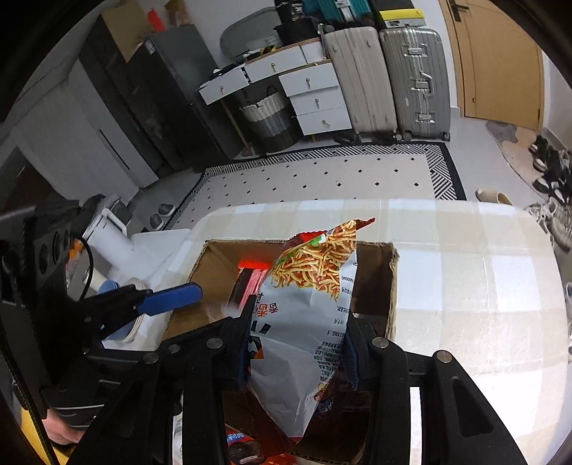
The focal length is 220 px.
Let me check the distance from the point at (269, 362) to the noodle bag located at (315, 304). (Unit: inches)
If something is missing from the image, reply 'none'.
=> 1.3
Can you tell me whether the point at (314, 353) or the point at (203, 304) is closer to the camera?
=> point at (314, 353)
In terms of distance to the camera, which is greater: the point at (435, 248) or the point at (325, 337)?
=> point at (435, 248)
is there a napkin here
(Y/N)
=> N
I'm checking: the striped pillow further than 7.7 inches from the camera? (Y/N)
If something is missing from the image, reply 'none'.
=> none
